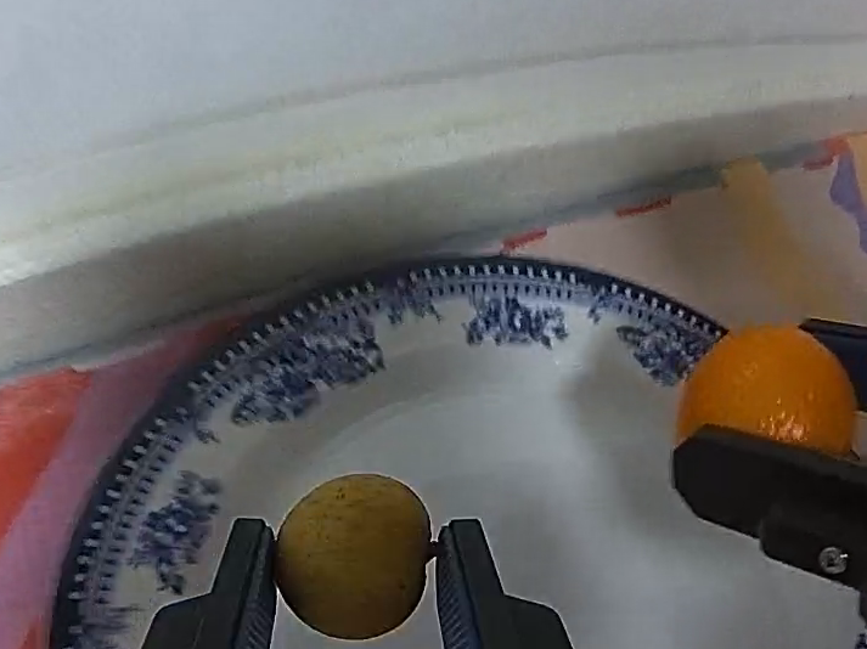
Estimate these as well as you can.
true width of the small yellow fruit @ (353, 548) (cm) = 2
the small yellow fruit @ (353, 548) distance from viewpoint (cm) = 11
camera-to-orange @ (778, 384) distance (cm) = 12
